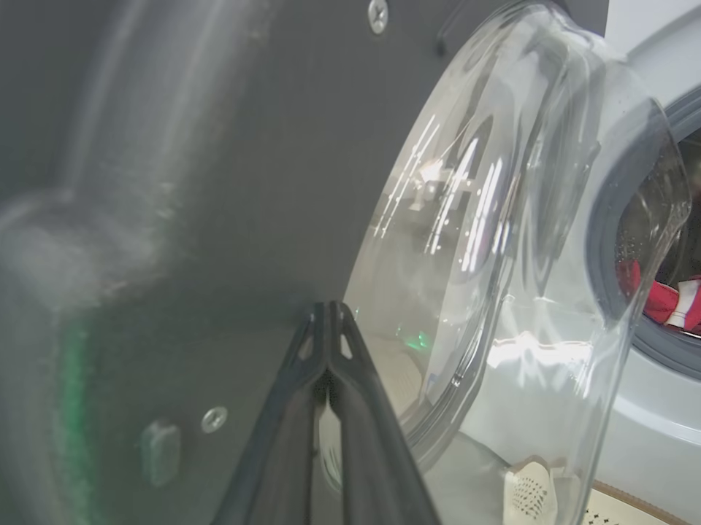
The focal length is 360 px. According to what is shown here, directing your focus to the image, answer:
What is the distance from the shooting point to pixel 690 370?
16.62 inches

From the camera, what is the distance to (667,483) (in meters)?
0.458

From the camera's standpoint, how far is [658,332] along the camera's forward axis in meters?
0.436

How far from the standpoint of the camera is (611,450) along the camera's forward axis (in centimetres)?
48.7

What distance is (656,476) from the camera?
46.4 cm

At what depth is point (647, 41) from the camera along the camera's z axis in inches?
13.29

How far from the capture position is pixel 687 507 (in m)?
0.454

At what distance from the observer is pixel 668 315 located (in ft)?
1.528

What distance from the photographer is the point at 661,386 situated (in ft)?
1.452
